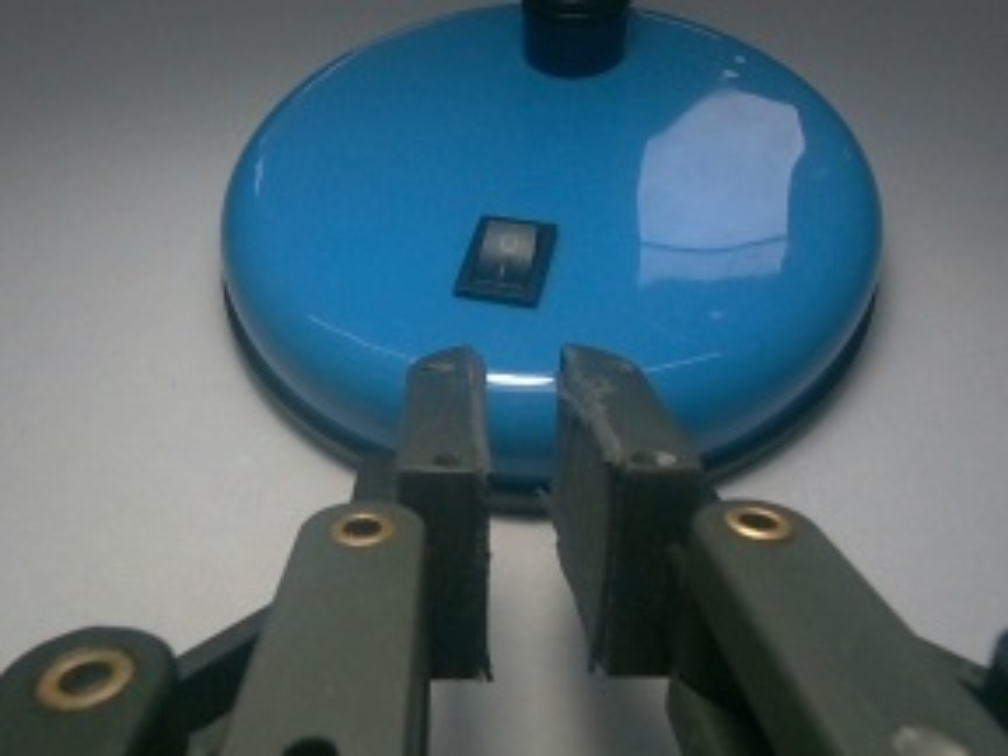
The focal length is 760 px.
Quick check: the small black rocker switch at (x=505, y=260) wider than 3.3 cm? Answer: No
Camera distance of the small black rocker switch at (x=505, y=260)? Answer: 13.8 cm
